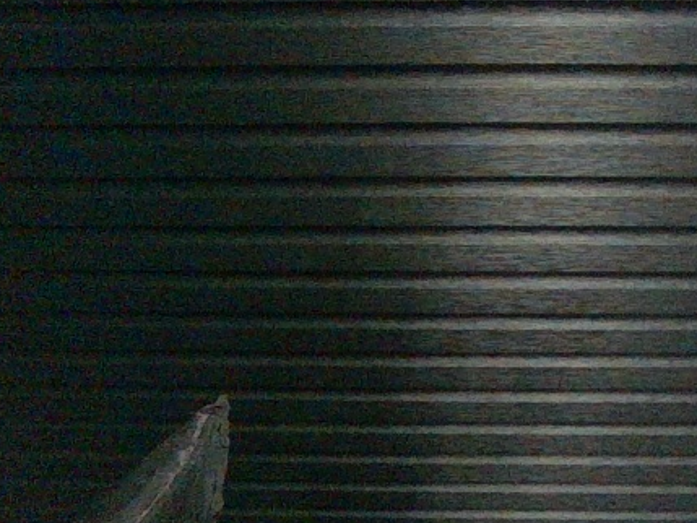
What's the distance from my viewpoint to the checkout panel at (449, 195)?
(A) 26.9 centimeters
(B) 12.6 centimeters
(A)
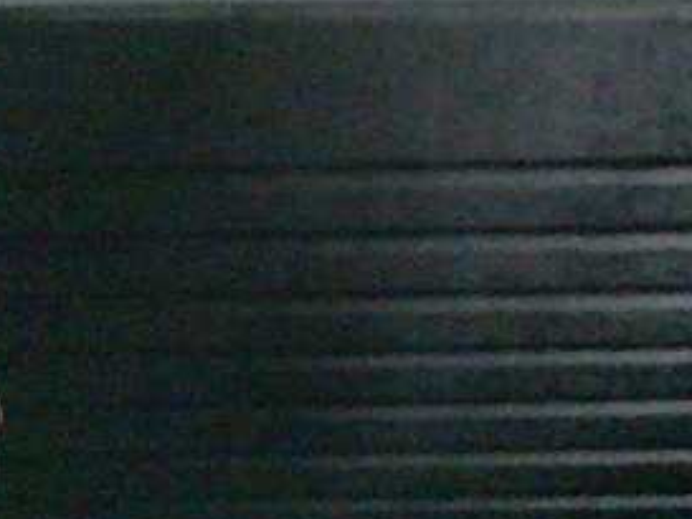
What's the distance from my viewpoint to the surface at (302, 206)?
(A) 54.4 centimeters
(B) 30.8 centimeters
(B)
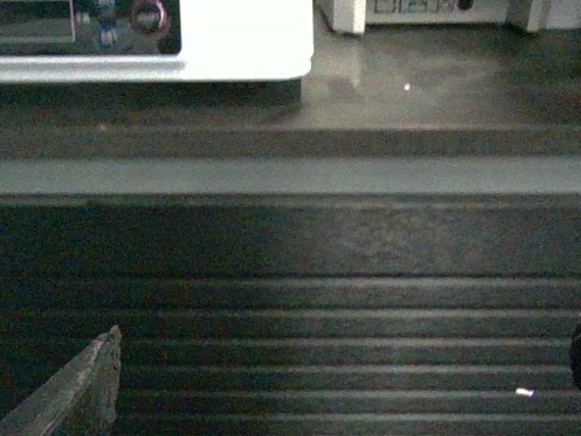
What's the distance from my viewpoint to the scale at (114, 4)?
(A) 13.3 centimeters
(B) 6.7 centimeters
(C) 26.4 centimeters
(C)
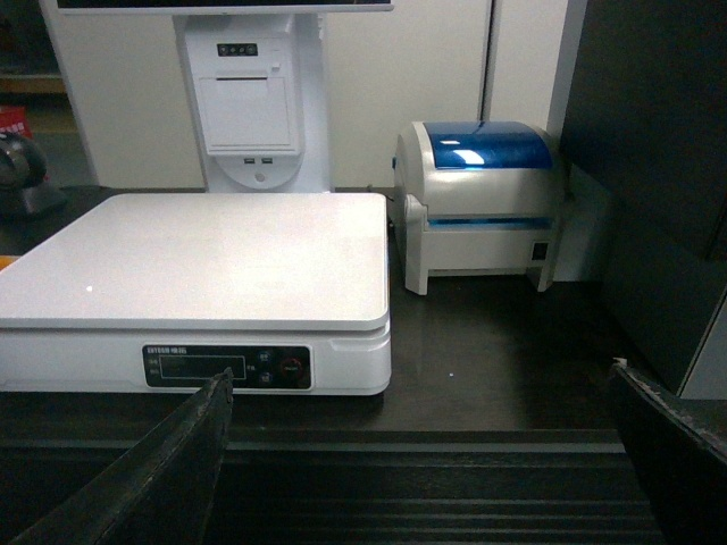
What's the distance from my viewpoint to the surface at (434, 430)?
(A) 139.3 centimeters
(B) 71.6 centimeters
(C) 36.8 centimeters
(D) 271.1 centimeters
(C)
